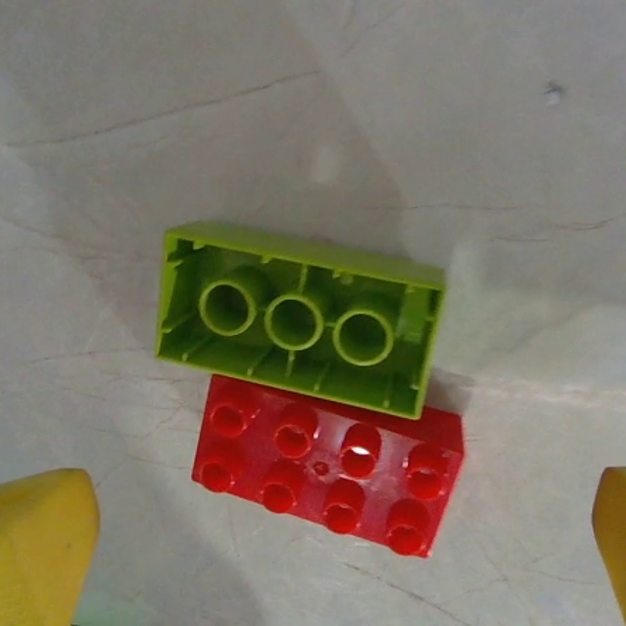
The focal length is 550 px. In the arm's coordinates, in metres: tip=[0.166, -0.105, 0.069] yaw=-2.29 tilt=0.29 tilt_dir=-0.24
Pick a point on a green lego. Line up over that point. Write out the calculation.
Green lego: at (286, 313)
Spot straight below the gripper: (362, 417)
Gap right in the picture ~ -0.018 m
Gap up in the picture ~ 0.022 m
Picture right, in the arm's axes = (cos(yaw), sin(yaw)) = (cos(-2.29), sin(-2.29)) = (-0.659, -0.752)
Picture up, in the arm's axes = (-sin(yaw), cos(yaw)) = (0.752, -0.659)
Move = gap right * picture right + gap up * picture up = -0.018 * (-0.659, -0.752) + 0.022 * (0.752, -0.659) = (0.028, -0.001) m
New position = tip + move = (0.166, -0.105) + (0.028, -0.001) = (0.194, -0.106) m
Distance to move = sqrt(0.028**2 + (-0.001)**2) = 0.028 m
Lined up already (within 0.02 m)? 0.028 >= 0.02, so no
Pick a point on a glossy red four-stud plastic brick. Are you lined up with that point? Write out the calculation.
Glossy red four-stud plastic brick: at (367, 474)
Spot straight below the gripper: (362, 417)
Gap right in the picture ~ 0.001 m
Gap up in the picture ~ -0.015 m
Picture right, in the arm's axes = (cos(yaw), sin(yaw)) = (cos(-2.29), sin(-2.29)) = (-0.659, -0.752)
Picture up, in the arm's axes = (-sin(yaw), cos(yaw)) = (0.752, -0.659)
Move = gap right * picture right + gap up * picture up = 0.001 * (-0.659, -0.752) + (-0.015) * (0.752, -0.659) = (-0.012, 0.009) m
New position = tip + move = (0.166, -0.105) + (-0.012, 0.009) = (0.154, -0.096) m
Distance to move = sqrt((-0.012)**2 + 0.009**2) = 0.015 m
Lined up (within 0.02 m)? 0.015 < 0.02, so yes
